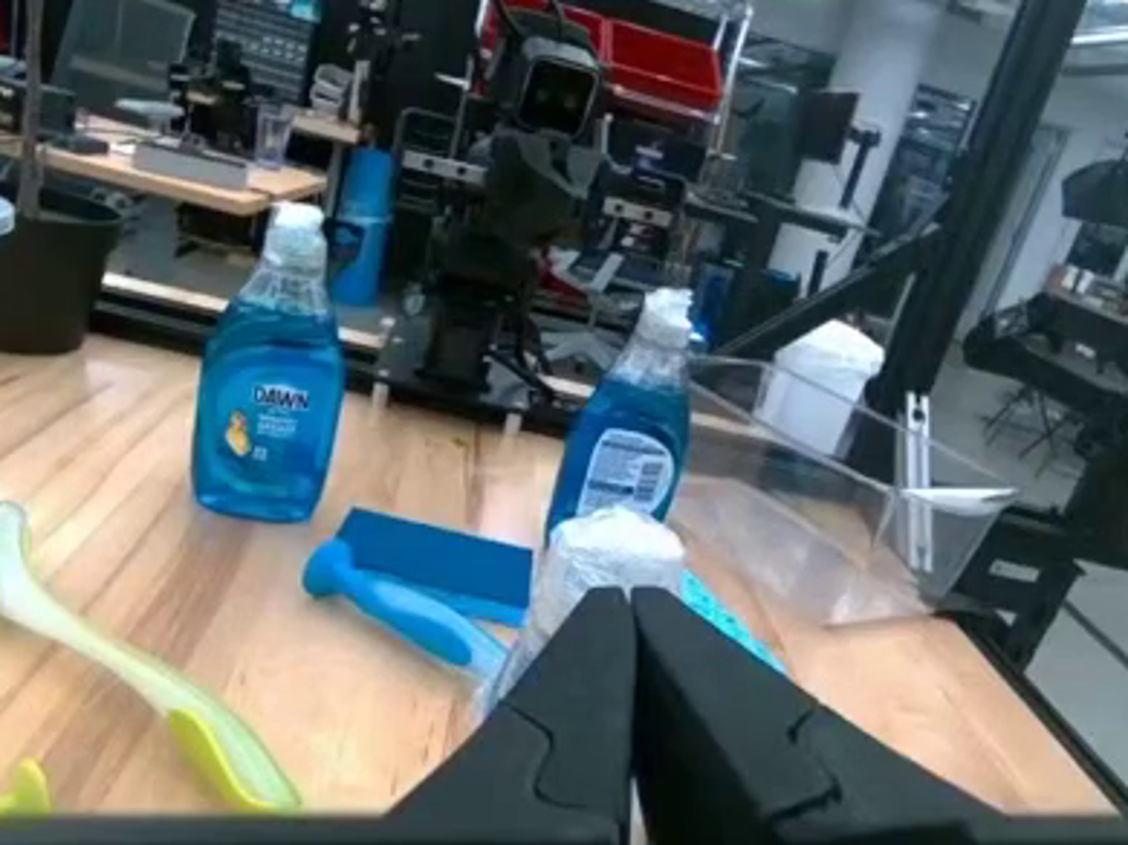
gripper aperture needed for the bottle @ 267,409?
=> 7cm
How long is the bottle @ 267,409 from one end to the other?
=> 17cm
